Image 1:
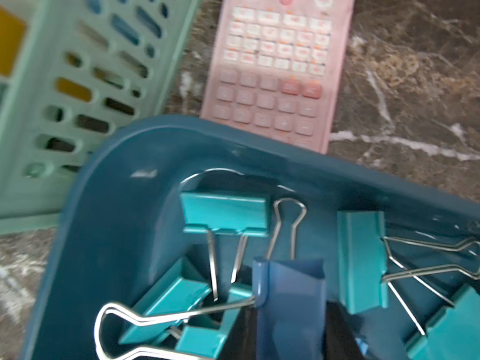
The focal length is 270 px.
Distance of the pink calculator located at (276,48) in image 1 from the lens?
~16.3 centimetres
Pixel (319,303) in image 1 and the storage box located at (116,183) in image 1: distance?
~11.3 centimetres
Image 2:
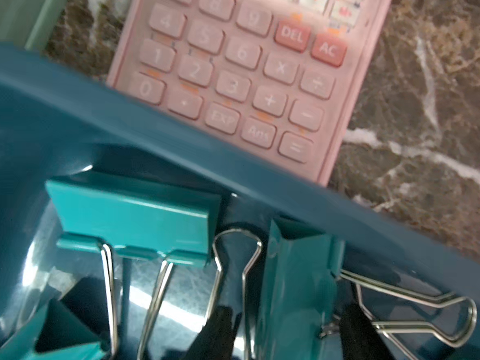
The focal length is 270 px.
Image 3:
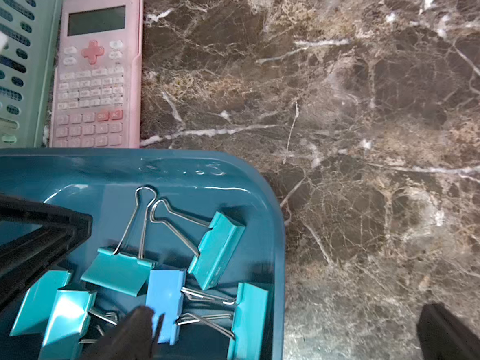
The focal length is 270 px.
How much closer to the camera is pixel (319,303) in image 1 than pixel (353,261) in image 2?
3.0 centimetres
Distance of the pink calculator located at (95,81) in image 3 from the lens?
~26.5 centimetres
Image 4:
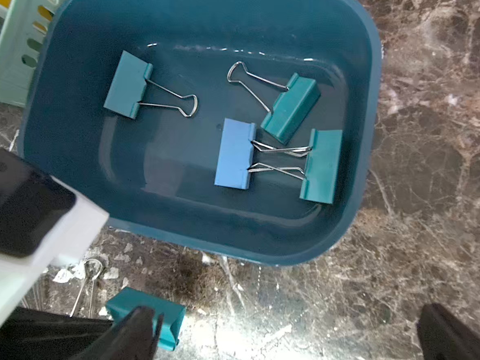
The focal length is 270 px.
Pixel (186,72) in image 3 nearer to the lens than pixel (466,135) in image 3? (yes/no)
no
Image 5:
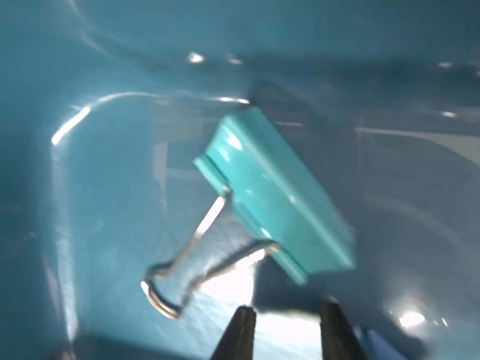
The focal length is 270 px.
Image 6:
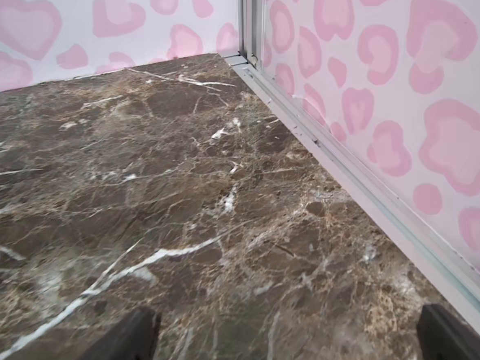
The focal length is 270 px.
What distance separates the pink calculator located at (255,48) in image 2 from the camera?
~8.8 centimetres
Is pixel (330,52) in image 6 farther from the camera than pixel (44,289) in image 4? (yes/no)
yes
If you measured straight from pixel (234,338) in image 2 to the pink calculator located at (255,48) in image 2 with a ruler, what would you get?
~10.2 centimetres
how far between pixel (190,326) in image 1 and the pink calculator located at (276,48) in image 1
~16.0 centimetres
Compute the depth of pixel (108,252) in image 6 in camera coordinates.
~22.6 centimetres
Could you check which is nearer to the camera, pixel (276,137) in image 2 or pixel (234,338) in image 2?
pixel (276,137) in image 2
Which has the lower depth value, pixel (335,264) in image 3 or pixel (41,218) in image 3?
pixel (41,218) in image 3
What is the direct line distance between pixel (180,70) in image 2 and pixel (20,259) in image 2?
~8.9 centimetres
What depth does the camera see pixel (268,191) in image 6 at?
~25.9 centimetres
